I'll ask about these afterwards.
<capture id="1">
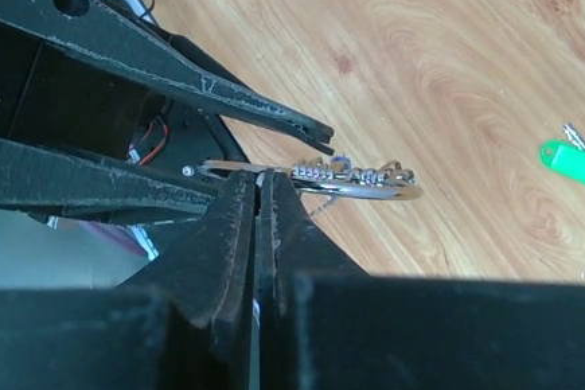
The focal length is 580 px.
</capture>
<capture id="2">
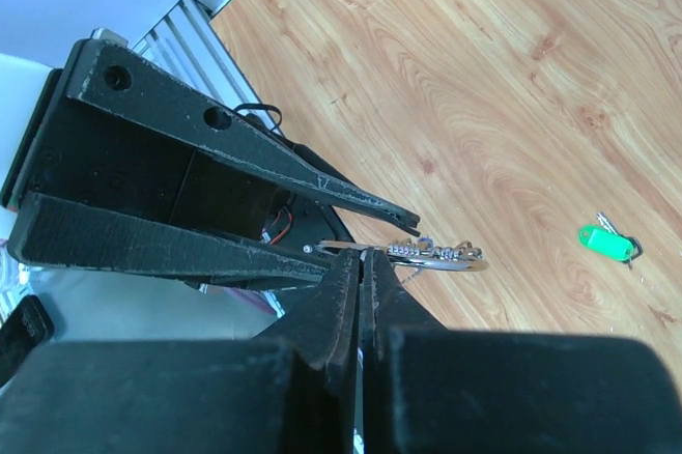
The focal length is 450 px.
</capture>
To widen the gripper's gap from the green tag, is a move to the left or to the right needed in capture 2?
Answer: left
